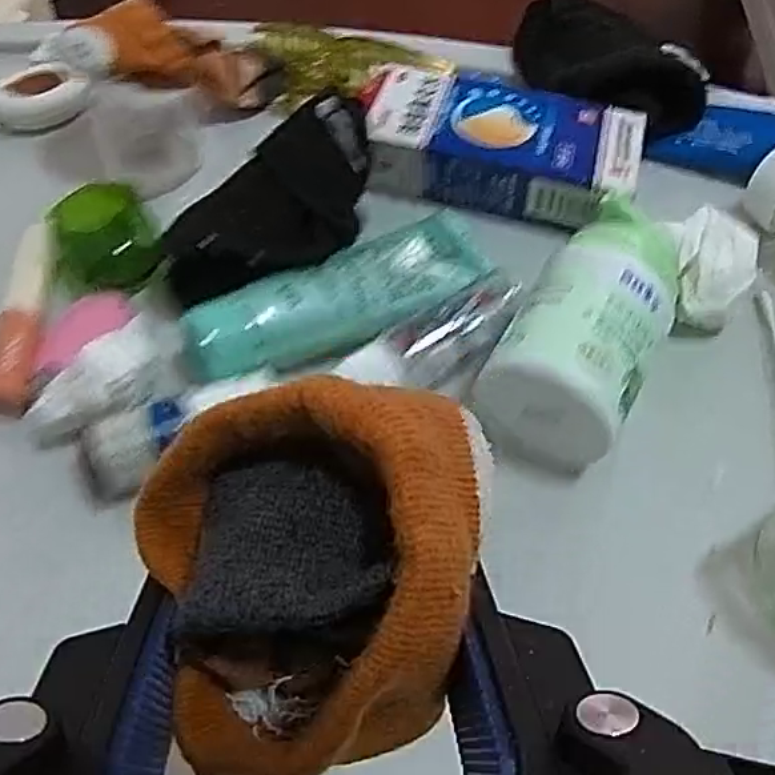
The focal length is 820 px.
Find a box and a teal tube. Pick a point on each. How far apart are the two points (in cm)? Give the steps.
Box: at (454, 137), depth ≈ 30.5 cm
Teal tube: at (292, 317), depth ≈ 26.6 cm
Gap across the image ≈ 9.5 cm
Depth gap = 30.5 − 26.6 = 3.9 cm
Distance = √(gap across the image² + depth gap²) = √(9.5² + 3.9²) = 10.3 cm
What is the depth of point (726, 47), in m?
1.087
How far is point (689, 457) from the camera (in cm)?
24.8
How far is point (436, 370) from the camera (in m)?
0.274
